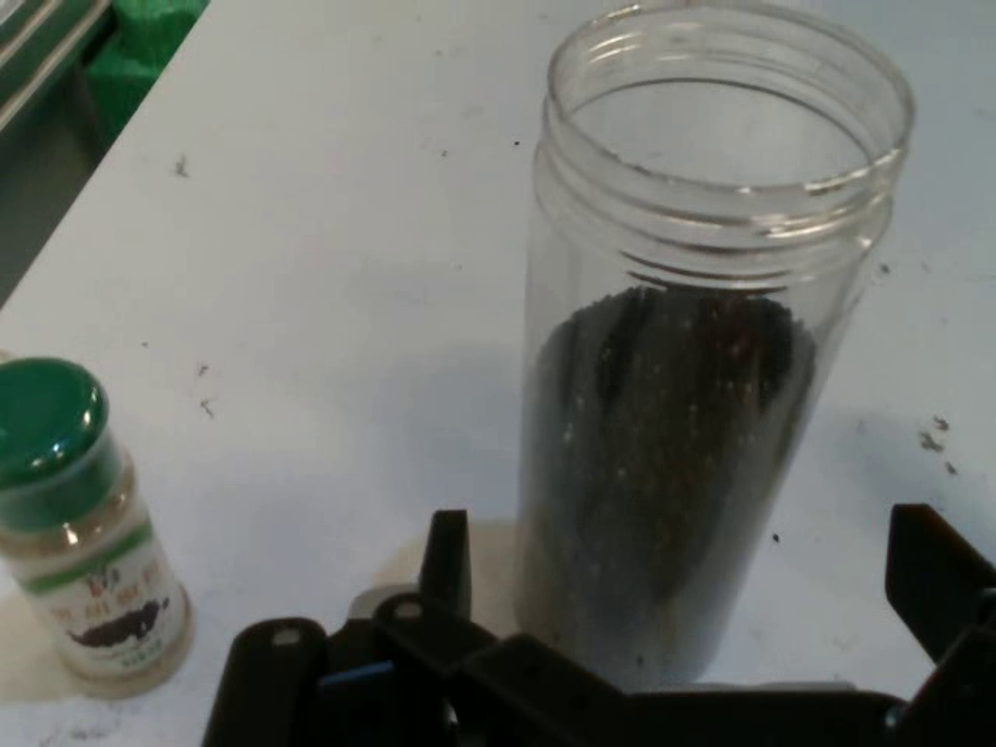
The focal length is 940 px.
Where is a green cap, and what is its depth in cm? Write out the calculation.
Pixel: (59, 462)
Opposite edges: (60, 360), (60, 523)
Span in the image = 523 - 360 = 163 px
Actual span ~ 3.8 cm
Distance from the camera = focal length * actual span / span in the image = 940 * 3.8 / 163 = 21.9 cm
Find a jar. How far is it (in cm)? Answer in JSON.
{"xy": [81, 551], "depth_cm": 22.6}
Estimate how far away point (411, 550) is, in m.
0.31
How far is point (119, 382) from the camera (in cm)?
35.6
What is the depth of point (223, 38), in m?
0.53
